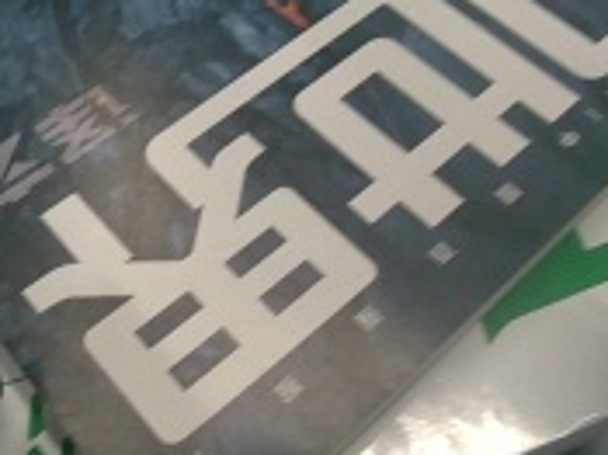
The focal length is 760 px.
Please report the distance between the lens and the dark magazine at (324, 109).
Approx. 12.0 cm.
the camera and pixel (592, 418) more than 17 cm apart?
Nope.
Where along the depth axis is pixel (165, 262), counting from the camera?
Approx. 10.8 cm.
need distance pixel (592, 418) to the dark magazine at (324, 109)
Approx. 5.9 cm.
Checking: how far is pixel (189, 286) from my camera right now?
Approx. 10.6 cm.
So how far away from us is pixel (356, 78) in this picture?
Approx. 12.3 cm.
